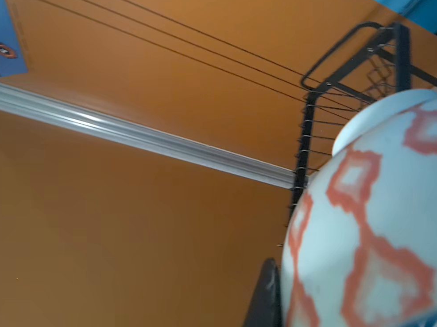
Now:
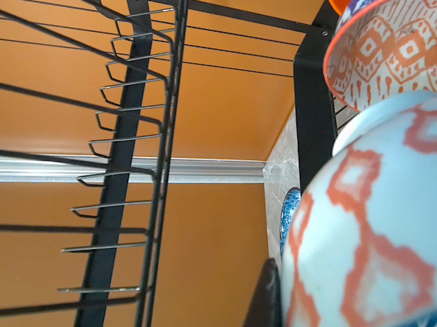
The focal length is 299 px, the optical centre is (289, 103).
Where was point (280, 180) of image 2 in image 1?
hidden
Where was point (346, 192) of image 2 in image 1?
on the gripper
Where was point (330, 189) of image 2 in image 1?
on the gripper
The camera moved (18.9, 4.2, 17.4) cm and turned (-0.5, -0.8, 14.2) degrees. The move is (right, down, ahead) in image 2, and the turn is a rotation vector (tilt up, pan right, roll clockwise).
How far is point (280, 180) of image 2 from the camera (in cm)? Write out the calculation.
Match in image 1: hidden, so can't triangulate
Estimated depth ≈ 61.1 cm
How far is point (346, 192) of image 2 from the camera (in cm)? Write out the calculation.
Match in image 1: it moves with the camera, so can't triangulate
Estimated depth ≈ 6.5 cm
